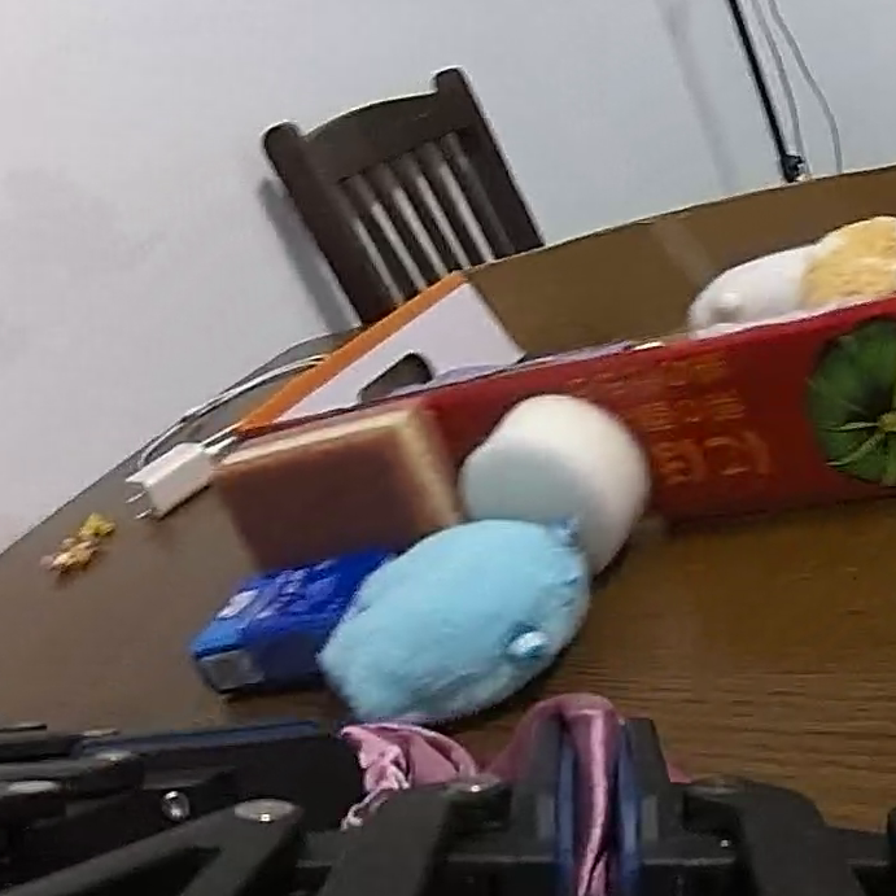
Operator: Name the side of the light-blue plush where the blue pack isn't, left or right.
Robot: right
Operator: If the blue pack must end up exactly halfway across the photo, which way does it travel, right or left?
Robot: right
